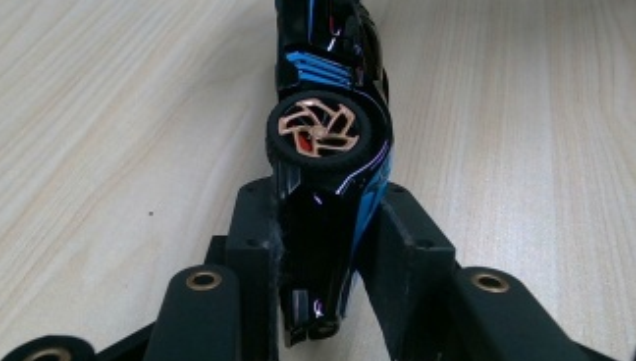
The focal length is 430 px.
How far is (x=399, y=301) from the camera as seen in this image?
0.078 m

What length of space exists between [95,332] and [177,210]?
48mm

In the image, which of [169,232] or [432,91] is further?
[432,91]

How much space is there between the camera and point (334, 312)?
93mm

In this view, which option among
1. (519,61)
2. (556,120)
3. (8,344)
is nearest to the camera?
(8,344)

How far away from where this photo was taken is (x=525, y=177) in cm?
16.6

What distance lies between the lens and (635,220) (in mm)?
156

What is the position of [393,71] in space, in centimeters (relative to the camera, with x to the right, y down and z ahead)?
(3.4, -5.0, 20.0)

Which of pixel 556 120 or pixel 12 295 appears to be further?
pixel 556 120

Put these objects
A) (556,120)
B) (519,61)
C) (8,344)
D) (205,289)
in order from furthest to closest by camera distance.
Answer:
(519,61)
(556,120)
(8,344)
(205,289)

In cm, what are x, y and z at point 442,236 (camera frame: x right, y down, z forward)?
(2.2, 1.0, 7.9)

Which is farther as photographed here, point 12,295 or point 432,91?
point 432,91

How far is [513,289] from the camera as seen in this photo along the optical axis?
2.80 inches

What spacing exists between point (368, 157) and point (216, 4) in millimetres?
184

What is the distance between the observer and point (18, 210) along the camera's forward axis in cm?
14.9

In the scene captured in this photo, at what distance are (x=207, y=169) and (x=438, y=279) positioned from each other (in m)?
0.111

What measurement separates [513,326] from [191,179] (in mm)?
126

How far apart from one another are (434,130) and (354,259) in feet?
0.337

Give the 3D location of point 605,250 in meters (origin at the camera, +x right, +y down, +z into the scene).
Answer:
(0.095, 0.023, 0.149)

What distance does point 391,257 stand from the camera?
0.270 ft

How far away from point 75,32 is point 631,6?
11.43 inches

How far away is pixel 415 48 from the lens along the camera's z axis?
0.211 metres

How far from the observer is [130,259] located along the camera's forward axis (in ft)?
0.457
